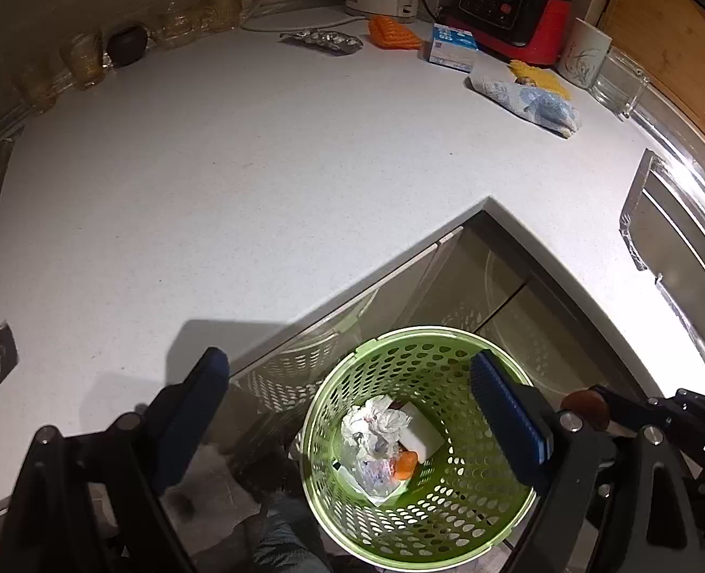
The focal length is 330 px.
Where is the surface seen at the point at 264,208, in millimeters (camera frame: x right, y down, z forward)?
(-60, -52, 215)

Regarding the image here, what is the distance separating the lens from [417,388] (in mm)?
505

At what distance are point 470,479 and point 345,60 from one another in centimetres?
60.9

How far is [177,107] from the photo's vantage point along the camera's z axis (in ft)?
0.917

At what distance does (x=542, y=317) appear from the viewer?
10.82 inches

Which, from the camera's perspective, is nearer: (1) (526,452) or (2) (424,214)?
(1) (526,452)

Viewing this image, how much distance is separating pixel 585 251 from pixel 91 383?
1.210 ft

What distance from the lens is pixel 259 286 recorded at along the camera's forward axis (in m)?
0.187

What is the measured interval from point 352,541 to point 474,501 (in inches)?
8.01

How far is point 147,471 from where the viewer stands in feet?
0.196

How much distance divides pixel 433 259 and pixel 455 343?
0.354 feet

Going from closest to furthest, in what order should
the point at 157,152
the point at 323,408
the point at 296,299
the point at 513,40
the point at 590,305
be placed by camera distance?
the point at 296,299, the point at 590,305, the point at 157,152, the point at 323,408, the point at 513,40

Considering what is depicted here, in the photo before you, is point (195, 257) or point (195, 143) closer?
point (195, 257)

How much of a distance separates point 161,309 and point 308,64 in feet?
1.109

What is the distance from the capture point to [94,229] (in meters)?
0.195

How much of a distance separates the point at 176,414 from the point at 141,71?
20.01 inches

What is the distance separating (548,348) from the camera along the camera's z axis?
0.938 ft

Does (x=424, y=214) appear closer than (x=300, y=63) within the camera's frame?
Yes

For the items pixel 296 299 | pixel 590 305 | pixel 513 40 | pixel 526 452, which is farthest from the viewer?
pixel 513 40

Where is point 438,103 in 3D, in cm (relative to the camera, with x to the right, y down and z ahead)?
(9.4, -19.7, 31.2)

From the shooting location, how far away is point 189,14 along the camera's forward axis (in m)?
0.353

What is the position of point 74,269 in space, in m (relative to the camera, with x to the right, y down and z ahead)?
(-0.201, -0.009, 0.177)

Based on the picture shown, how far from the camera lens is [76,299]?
0.167 metres
